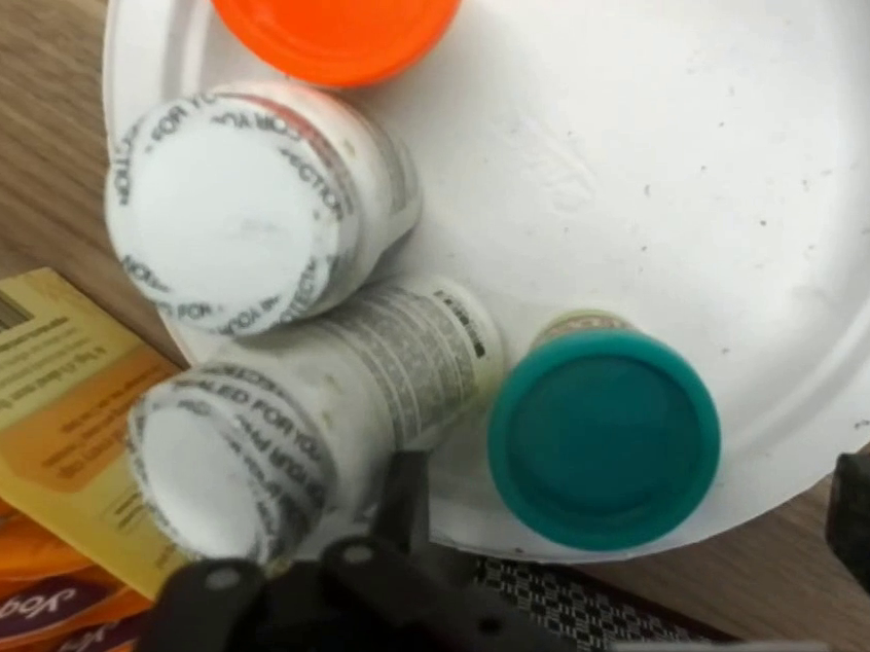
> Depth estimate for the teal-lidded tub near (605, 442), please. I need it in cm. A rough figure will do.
17
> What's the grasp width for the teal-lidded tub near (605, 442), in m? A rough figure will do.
0.05
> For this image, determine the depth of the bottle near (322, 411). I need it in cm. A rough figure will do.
13
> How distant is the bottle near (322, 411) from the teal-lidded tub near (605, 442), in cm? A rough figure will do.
6
